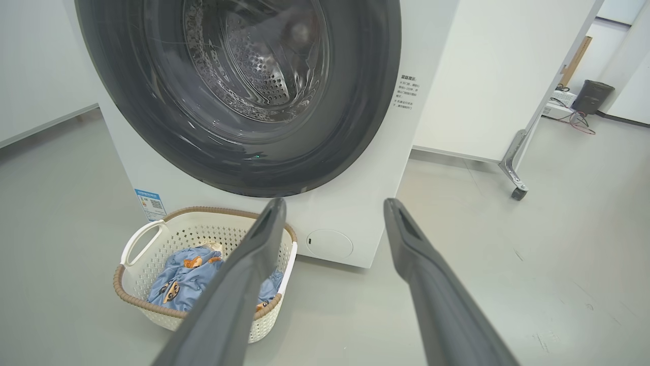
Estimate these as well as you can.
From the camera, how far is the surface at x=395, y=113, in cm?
Approximately 36.9 cm.

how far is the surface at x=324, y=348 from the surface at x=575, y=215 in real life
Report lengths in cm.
My estimate is 106.7 cm.

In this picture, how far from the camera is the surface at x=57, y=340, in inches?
Looks like 16.8 in.

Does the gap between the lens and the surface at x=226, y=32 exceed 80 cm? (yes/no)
no

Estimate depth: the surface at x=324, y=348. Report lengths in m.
Roughly 0.473 m from the viewpoint.

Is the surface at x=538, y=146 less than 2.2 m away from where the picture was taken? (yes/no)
yes

